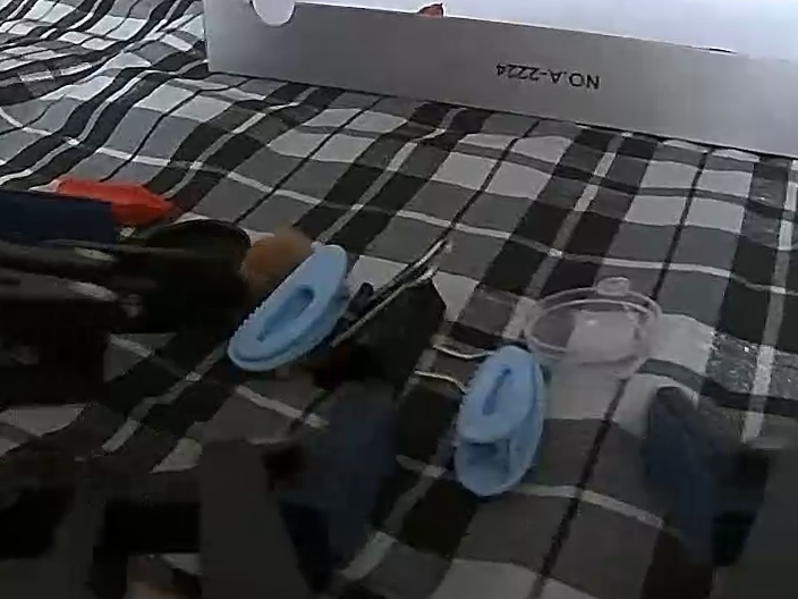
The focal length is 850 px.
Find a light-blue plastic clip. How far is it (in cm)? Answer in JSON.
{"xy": [500, 422], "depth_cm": 16.4}
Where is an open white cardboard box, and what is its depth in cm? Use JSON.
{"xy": [586, 75], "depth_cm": 29.2}
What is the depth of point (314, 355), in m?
0.18
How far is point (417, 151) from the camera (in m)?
0.28
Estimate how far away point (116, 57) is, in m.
0.33
